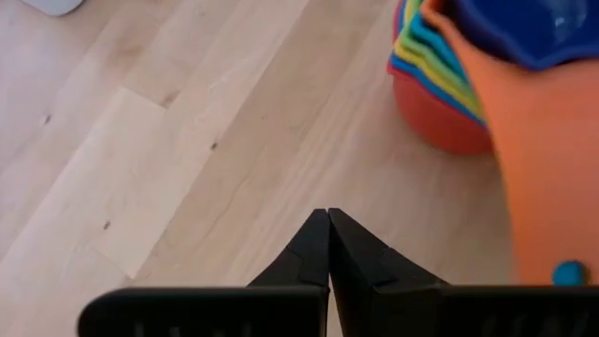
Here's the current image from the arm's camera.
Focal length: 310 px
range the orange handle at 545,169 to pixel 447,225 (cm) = 6.9
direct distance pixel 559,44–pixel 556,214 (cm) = 5.3
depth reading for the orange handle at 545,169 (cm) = 8.9
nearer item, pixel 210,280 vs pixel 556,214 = pixel 556,214
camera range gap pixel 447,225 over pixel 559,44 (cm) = 5.6
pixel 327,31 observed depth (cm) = 19.4
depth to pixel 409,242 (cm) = 15.3
